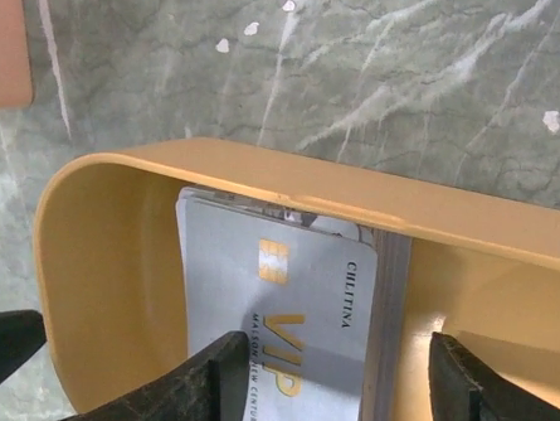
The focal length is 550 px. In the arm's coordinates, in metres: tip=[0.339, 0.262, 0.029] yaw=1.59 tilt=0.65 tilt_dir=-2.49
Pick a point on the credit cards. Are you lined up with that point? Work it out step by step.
Credit cards: at (308, 306)
Where the gripper would land if lowered straight down: (339, 347)
Offset right in the image ≈ -0.005 m
Offset up in the image ≈ 0.014 m
Image right, in the arm's axes = (cos(yaw), sin(yaw)) = (cos(1.59), sin(1.59)) = (-0.019, 1.000)
Image up, in the arm's axes = (-sin(yaw), cos(yaw)) = (-1.000, -0.019)
Move = offset right × image right + offset up × image up = -0.005 × (-0.019, 1.000) + 0.014 × (-1.000, -0.019) = (-0.014, -0.005) m
New position = tip + move = (0.339, 0.262) + (-0.014, -0.005) = (0.325, 0.257) m
Distance to move = √((-0.014)² + (-0.005)²) = 0.015 m
Lined up (within 0.02 m)? 0.015 < 0.02, so yes
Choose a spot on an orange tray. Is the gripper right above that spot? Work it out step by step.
Orange tray: at (522, 237)
Where the gripper would land if lowered straight down: (339, 347)
Offset right in the image ≈ 0.047 m
Offset up in the image ≈ 0.040 m
Image right, in the arm's axes = (cos(yaw), sin(yaw)) = (cos(1.59), sin(1.59)) = (-0.019, 1.000)
Image up, in the arm's axes = (-sin(yaw), cos(yaw)) = (-1.000, -0.019)
Move = offset right × image right + offset up × image up = 0.047 × (-0.019, 1.000) + 0.040 × (-1.000, -0.019) = (-0.041, 0.046) m
New position = tip + move = (0.339, 0.262) + (-0.041, 0.046) = (0.298, 0.308) m
Distance to move = √((-0.041)² + 0.046²) = 0.062 m
Lined up (within 0.02 m)? 0.062 ≥ 0.02, so no
